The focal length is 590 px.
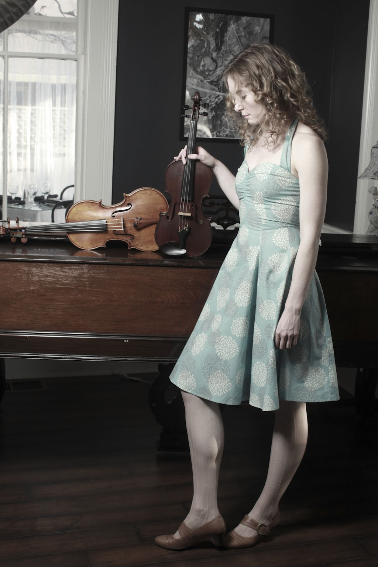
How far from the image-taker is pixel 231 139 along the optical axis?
13.7 ft

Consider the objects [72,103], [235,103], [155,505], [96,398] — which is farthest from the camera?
[72,103]

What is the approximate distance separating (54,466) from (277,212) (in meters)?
1.49

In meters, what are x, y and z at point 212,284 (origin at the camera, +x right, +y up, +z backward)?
(0.08, 0.00, -2.07)

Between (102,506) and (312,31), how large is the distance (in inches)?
136

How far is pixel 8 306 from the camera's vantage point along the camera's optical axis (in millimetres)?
1997

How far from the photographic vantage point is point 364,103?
3.56 meters

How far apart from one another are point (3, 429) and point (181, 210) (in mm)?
1504

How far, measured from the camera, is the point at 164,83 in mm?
4023

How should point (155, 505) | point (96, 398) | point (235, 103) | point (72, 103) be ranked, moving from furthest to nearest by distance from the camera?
1. point (72, 103)
2. point (96, 398)
3. point (155, 505)
4. point (235, 103)

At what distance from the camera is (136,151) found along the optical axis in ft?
13.3

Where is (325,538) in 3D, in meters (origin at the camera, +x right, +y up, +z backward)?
(0.48, -0.90, -2.08)

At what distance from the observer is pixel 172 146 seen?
13.4ft

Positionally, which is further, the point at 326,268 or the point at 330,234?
the point at 330,234

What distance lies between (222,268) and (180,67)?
2.57 m

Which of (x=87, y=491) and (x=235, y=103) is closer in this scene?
(x=235, y=103)

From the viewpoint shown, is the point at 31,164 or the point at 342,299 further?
the point at 31,164

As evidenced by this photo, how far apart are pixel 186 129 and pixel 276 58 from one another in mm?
2419

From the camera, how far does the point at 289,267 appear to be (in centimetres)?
178

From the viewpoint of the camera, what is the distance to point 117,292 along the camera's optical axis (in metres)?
2.03

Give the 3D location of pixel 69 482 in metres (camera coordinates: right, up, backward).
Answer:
(-0.48, -0.80, -2.38)

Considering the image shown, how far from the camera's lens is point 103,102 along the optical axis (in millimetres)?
3922

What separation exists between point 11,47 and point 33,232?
2.20m
